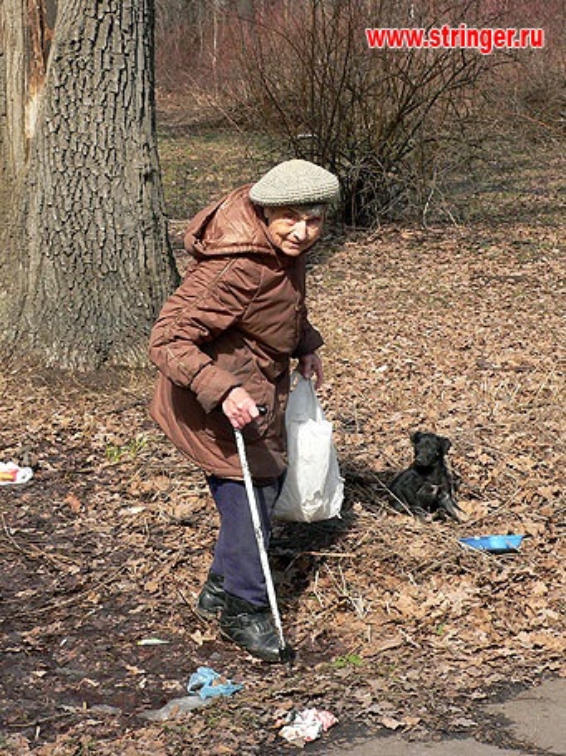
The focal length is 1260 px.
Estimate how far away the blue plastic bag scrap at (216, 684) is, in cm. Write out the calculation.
Edge pixels: (192, 673), (232, 695)
True size ≈ 16.0 cm
Size in the image = √((232 - 192)² + (695 - 673)²) = 46 px
Distance = focal length × true size / size in the image = 1260 × 16.0 / 46 = 438.3 cm
